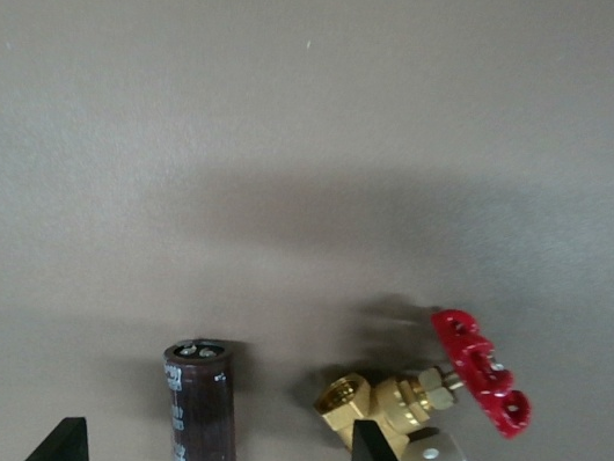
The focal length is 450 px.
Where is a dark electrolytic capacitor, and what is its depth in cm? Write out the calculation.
Pixel: (196, 364)
Endpoints: (171, 422), (232, 419)
Span in the image = √((232 - 171)² + (422 - 419)²) = 61 px
Physical span ≈ 2.5 cm
Distance = focal length · physical span / span in the image = 450 · 2.5 / 61 = 18.4 cm
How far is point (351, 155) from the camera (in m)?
0.186
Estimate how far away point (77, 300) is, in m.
0.202
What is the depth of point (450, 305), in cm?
19.4
